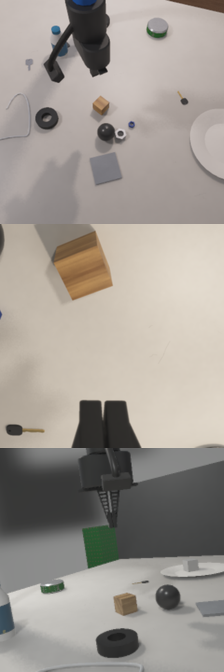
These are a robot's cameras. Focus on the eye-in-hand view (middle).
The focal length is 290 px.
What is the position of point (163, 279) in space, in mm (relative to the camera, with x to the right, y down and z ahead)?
(53, -58, 300)

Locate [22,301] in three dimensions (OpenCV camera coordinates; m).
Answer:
(-0.096, -0.037, 0.300)

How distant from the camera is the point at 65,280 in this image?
0.249 m

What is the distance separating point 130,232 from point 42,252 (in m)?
0.085

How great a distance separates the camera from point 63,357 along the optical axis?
1.155 feet

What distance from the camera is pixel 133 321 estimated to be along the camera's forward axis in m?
0.328

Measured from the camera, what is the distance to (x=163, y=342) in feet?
1.150

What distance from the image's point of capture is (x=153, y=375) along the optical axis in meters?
0.382

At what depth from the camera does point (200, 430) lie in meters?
0.463

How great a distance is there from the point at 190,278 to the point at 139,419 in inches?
9.11

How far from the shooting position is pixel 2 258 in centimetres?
27.1

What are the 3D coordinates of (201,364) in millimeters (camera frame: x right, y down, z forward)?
(114, 36, 377)

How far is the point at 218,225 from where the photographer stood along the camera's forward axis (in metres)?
0.272

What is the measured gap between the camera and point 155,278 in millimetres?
298
